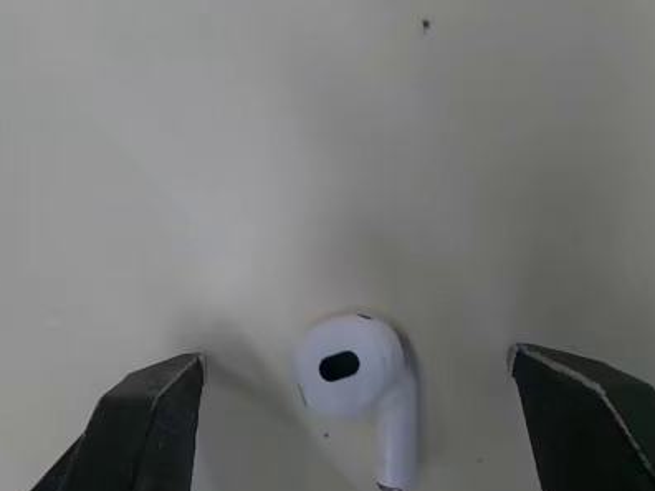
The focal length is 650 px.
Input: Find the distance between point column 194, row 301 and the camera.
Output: Approximately 103 millimeters.
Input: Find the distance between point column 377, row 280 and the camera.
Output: Approximately 101 millimeters.
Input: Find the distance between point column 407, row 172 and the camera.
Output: Approximately 99 millimeters.
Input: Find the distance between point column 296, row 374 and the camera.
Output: Approximately 103 millimeters.
